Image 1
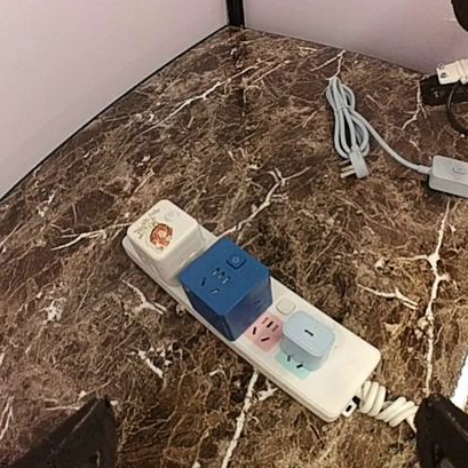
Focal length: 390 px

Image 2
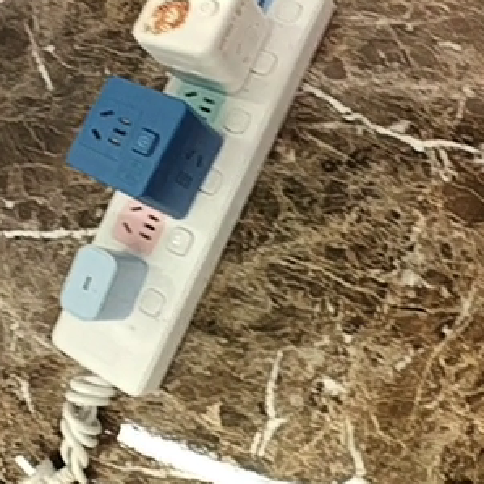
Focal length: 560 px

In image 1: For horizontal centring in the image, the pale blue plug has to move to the left.
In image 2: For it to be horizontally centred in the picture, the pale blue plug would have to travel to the right.
